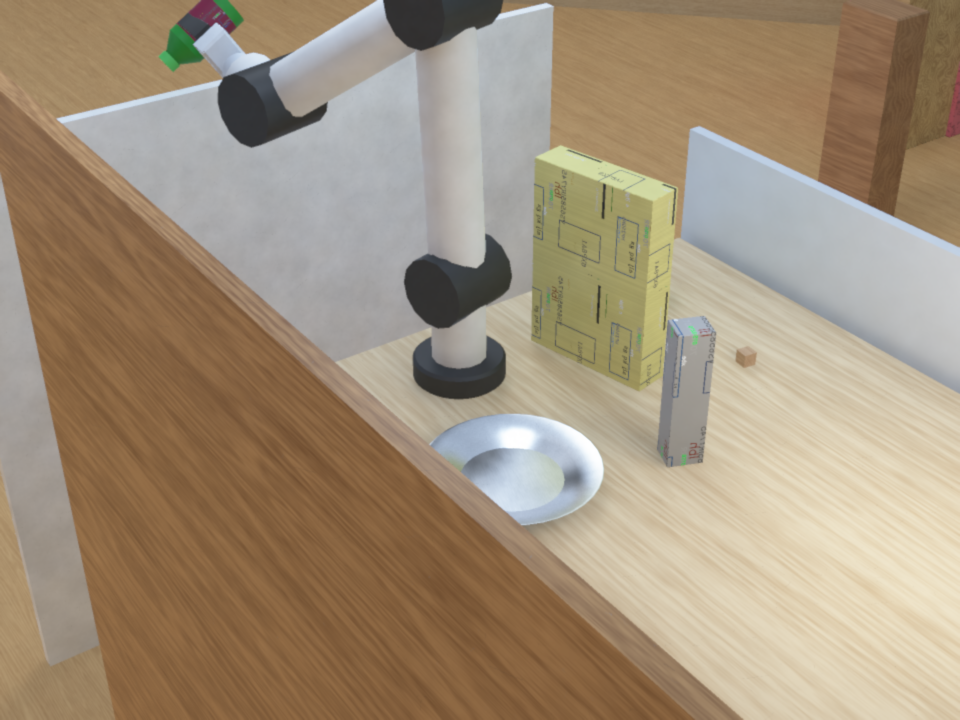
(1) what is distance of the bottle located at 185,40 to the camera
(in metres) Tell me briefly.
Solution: 1.9m.
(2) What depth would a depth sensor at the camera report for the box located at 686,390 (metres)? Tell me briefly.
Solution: About 1.7m.
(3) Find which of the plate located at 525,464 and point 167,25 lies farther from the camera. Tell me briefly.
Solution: Point 167,25, by depth.
